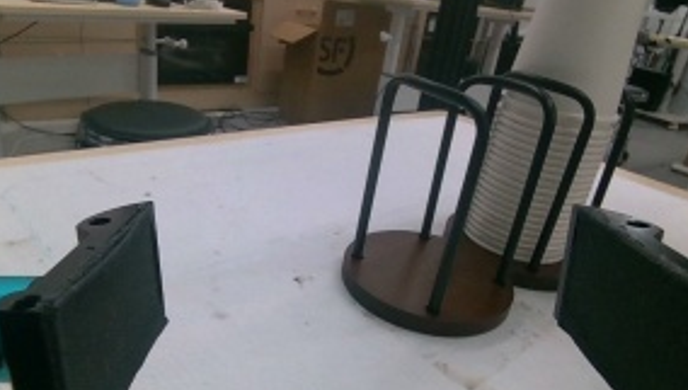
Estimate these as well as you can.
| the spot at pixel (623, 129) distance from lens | 37.6 cm |
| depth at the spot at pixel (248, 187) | 44.5 cm |
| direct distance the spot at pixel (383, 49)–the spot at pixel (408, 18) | 32.6 cm |
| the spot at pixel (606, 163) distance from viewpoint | 38.4 cm |
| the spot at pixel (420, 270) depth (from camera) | 33.8 cm |
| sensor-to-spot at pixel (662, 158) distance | 348.9 cm |
